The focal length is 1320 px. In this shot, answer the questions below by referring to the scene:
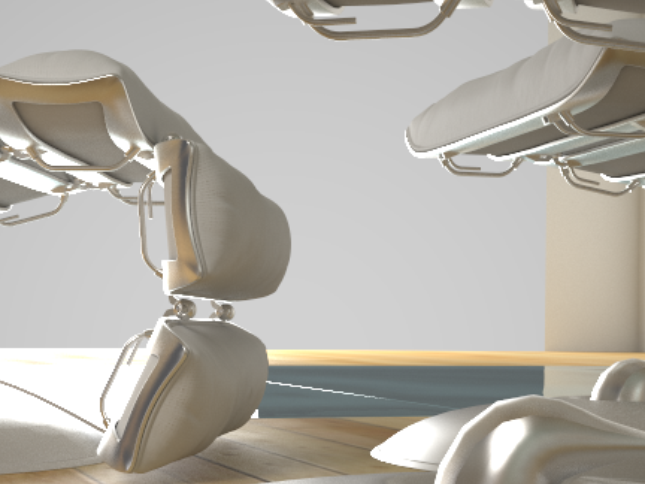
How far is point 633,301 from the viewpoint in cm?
818

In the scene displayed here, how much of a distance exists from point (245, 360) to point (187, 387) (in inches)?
11.7

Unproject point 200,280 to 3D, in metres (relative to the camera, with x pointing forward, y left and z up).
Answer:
(1.13, 0.10, -0.03)

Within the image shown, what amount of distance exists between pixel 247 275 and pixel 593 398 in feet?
1.39

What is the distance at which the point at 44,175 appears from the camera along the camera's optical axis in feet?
4.74

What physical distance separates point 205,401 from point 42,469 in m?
0.20

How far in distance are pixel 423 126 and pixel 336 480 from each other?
3.31ft

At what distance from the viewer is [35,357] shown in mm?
5083

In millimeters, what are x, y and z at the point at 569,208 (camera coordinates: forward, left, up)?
(8049, -1487, 199)

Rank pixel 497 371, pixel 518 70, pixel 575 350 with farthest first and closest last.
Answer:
pixel 575 350 → pixel 497 371 → pixel 518 70

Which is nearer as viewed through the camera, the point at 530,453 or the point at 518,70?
the point at 530,453

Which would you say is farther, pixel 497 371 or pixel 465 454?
pixel 497 371

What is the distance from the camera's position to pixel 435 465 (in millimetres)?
1304

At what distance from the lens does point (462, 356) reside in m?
6.36

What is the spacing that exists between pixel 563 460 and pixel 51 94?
0.68m

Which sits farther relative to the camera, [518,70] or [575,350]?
[575,350]

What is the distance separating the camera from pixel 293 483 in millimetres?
683

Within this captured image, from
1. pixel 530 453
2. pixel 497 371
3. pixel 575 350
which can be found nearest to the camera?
pixel 530 453

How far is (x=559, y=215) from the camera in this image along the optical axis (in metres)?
8.02

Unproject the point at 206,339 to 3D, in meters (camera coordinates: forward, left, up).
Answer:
(1.27, 0.11, -0.09)

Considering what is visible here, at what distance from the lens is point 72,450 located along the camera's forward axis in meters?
1.31

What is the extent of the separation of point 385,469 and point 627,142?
17.8 inches

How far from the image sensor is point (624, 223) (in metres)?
8.18
